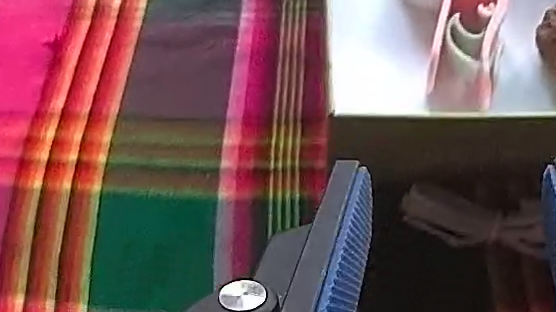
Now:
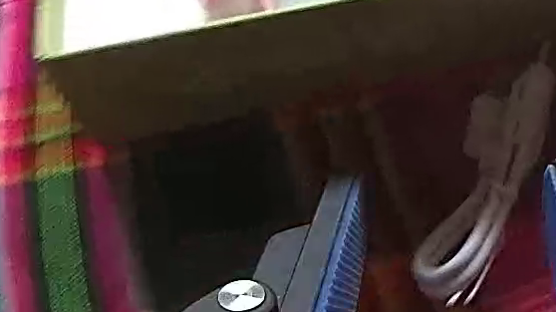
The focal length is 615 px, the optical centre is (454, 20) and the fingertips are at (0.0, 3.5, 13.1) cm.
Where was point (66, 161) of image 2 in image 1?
[295, 189]
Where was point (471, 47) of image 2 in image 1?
out of view
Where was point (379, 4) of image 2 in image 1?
out of view
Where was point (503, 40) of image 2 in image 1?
out of view
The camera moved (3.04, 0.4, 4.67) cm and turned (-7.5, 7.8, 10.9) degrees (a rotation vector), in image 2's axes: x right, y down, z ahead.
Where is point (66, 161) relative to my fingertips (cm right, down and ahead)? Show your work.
Same point in image 1: (295, 189)
Lens distortion: too large to triangulate
Depth ≈ 12.1 cm
Right of the camera ≈ -9.1 cm
Down from the camera ≈ 3.3 cm
Offset = (right, down, depth) - fingertips = (-9.1, 3.3, 12.1) - (0.0, 3.5, 13.1) = (-9.1, -0.2, -1.0) cm
Would the fingertips close on that exact spot? no
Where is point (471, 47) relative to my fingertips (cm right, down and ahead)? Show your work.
Same point in image 1: out of view, so can't triangulate
Depth ≈ 14.5 cm
Right of the camera = (x - centre x) × depth / focal length = (471 - 454) × 14.5 / 615 = 0.4 cm
Down from the camera = (y - centre y) × depth / focal length = (47 - 20) × 14.5 / 615 = 0.6 cm
Offset = (right, down, depth) - fingertips = (0.4, 0.6, 14.5) - (0.0, 3.5, 13.1) = (0.4, -2.9, 1.4) cm
Would the fingertips close on that exact spot? no
